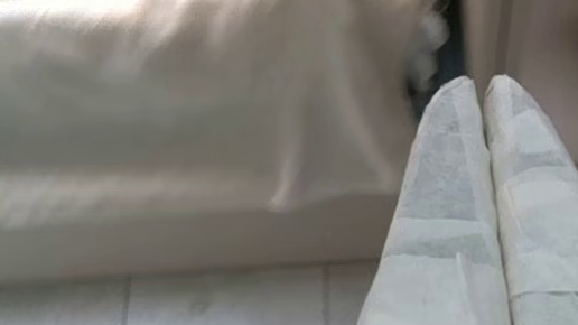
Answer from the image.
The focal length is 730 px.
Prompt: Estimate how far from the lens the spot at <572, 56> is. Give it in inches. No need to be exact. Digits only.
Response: 32

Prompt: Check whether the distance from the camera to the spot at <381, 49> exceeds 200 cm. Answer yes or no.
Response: No

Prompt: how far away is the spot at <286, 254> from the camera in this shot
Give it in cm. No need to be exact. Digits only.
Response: 112

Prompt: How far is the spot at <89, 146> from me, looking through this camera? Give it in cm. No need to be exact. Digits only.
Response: 85

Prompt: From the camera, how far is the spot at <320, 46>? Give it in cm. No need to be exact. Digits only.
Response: 71

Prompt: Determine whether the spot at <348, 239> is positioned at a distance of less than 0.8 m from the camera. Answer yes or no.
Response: No

